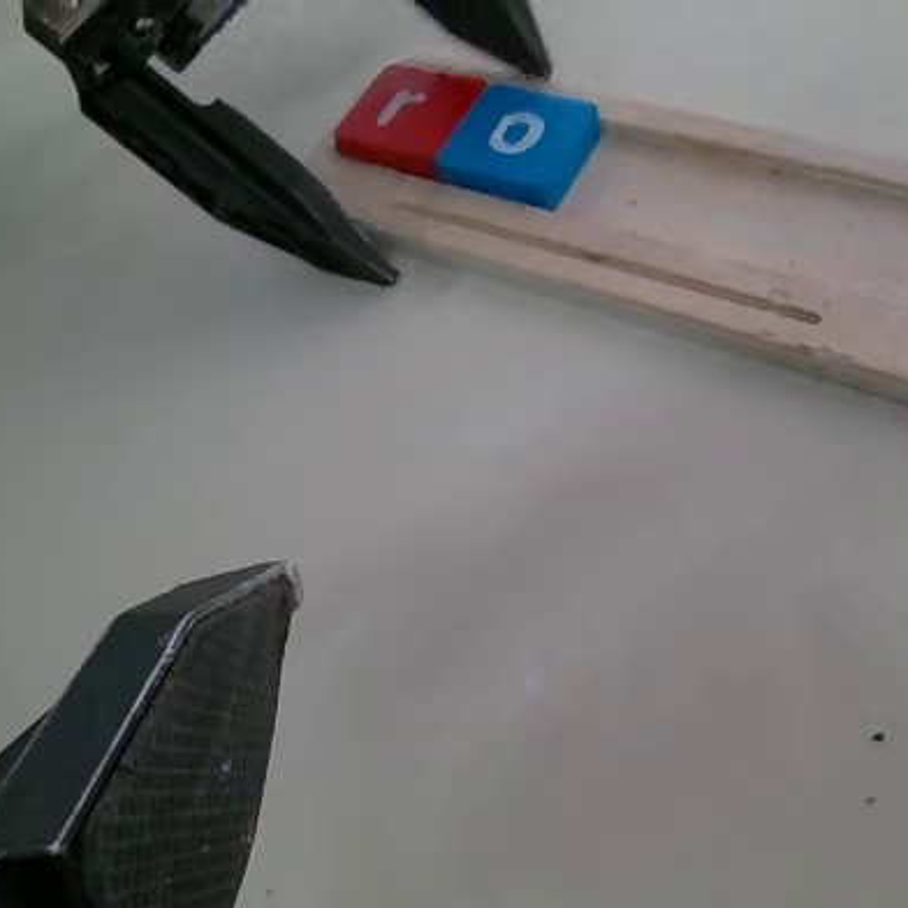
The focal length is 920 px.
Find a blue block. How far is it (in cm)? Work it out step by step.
Position in the image: (522, 144)
Edges: (457, 128), (588, 160)
Span in the image = sqrt((588 - 457)^2 + (160 - 128)^2) = 135 px
Actual span: about 3.4 cm
Depth = focal length * actual span / span in the image = 920 * 3.4 / 135 = 23.2 cm
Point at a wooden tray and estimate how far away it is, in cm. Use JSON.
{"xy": [821, 260], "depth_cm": 19.7}
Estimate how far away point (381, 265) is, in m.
0.214
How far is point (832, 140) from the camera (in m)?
0.214
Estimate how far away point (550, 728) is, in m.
0.158
